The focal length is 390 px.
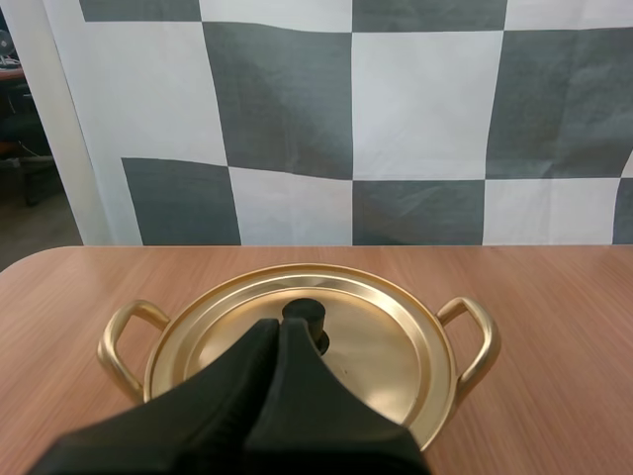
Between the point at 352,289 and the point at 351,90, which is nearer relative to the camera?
the point at 352,289

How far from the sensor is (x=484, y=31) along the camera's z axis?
39.4 centimetres

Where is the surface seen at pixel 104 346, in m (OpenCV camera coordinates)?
(-0.116, 0.058, 0.202)

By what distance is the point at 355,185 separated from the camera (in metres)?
0.448

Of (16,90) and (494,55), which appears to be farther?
(16,90)

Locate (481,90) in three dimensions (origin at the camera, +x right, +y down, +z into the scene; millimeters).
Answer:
(171, -158, 414)

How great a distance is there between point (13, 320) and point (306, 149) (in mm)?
334

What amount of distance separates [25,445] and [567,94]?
56.4 cm

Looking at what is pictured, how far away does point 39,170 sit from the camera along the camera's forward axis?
2.770 m

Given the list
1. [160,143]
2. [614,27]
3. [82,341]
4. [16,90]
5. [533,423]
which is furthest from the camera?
[16,90]

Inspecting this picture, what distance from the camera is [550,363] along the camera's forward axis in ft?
0.976

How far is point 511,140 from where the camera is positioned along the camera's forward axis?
43.1 centimetres

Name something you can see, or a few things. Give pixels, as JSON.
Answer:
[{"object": "black knob", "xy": [305, 313]}]

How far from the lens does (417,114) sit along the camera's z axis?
424mm

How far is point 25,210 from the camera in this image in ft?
7.862

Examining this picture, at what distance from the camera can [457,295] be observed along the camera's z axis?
1.231 feet

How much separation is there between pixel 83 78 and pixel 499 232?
532mm

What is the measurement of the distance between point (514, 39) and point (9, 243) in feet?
8.188
